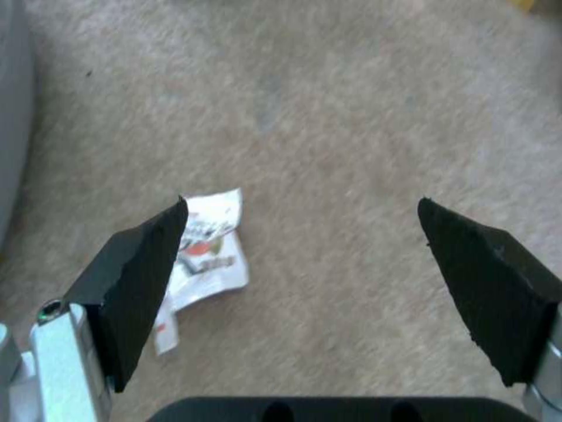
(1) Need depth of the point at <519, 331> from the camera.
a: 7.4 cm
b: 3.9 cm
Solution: a: 7.4 cm
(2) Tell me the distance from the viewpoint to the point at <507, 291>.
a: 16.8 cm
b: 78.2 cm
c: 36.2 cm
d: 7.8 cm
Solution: d: 7.8 cm
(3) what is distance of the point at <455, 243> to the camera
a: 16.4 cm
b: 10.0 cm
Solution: b: 10.0 cm
